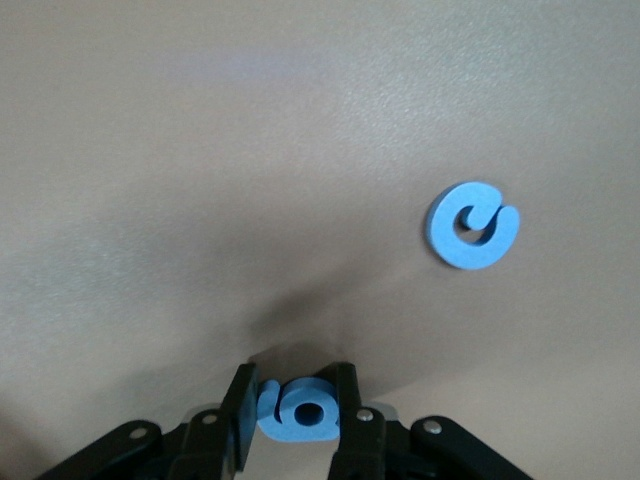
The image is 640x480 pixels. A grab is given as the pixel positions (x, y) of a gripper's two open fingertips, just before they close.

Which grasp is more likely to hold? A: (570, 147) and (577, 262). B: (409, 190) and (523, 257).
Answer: B

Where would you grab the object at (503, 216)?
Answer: [[440, 289], [495, 156]]

